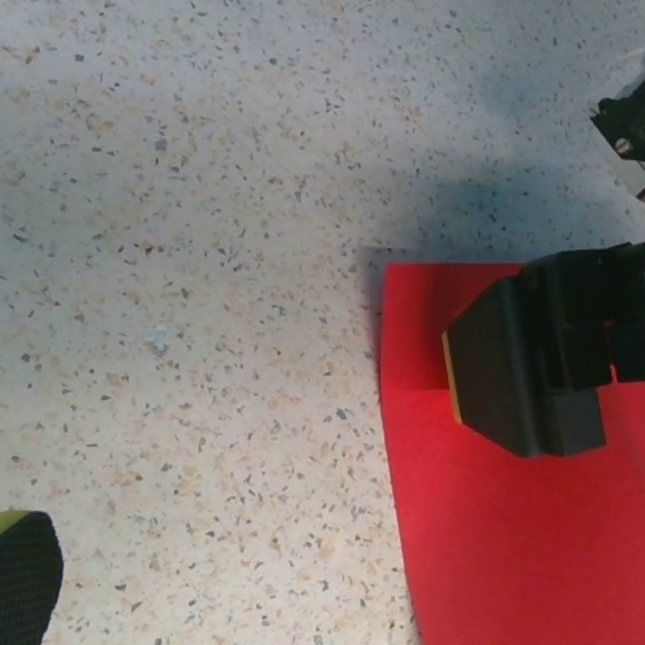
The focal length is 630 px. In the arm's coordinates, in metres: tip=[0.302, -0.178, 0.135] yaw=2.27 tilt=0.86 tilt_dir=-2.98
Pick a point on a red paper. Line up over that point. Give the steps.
Red paper: at (528, 552)
Spot straight below the gripper: (156, 503)
Offset right in the picture ~ 0.159 m
Offset up in the picture ~ -0.024 m
Picture right, in the arm's axes = (cos(yaw), sin(yaw)) = (cos(2.27), sin(2.27)) = (-0.644, 0.765)
Picture up, in the arm's axes = (-sin(yaw), cos(yaw)) = (-0.765, -0.644)
Move = offset right * picture right + offset up * picture up = 0.159 * (-0.644, 0.765) + (-0.024) * (-0.765, -0.644) = (-0.084, 0.137) m
Target = tip + move = (0.302, -0.178) + (-0.084, 0.137) = (0.218, -0.041) m
Distance to move = sqrt((-0.084)**2 + 0.137**2) = 0.161 m
Lined up to begin with (within 0.02 m)? 0.161 >= 0.02, so no
